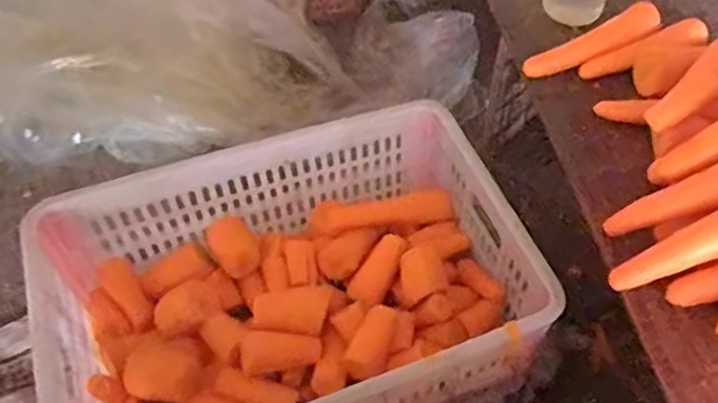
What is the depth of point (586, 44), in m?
0.81
